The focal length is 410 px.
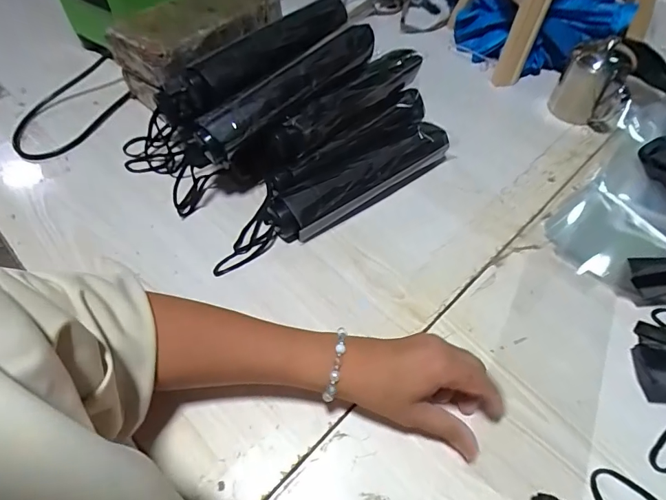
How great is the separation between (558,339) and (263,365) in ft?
0.93

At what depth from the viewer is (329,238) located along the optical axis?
458 mm

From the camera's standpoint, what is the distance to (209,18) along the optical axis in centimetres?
54.9

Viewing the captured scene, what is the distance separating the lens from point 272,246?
1.505ft

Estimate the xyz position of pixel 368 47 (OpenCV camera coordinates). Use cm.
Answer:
(4.3, -24.4, 49.6)

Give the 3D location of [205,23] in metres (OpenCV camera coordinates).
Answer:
(-0.175, -0.312, 0.564)

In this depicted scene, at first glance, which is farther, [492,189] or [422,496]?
[492,189]

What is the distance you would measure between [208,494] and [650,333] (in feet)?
1.39

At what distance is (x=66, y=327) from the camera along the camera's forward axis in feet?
0.71

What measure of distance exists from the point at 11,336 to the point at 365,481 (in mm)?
261

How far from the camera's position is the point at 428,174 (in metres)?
0.53

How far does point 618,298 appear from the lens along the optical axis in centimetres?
42.7

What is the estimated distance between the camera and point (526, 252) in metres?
0.46

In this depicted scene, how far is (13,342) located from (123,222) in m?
0.31

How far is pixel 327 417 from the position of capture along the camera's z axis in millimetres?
351

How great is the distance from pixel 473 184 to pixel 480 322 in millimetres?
193

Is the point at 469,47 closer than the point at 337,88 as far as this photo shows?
No

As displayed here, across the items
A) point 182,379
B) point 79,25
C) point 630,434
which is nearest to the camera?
point 182,379

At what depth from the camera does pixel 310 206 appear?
444 mm

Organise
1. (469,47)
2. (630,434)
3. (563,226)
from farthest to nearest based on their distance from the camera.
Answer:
1. (469,47)
2. (563,226)
3. (630,434)

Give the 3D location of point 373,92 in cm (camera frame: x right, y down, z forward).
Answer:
(5.1, -19.6, 51.0)

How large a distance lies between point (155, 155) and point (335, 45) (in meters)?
0.26
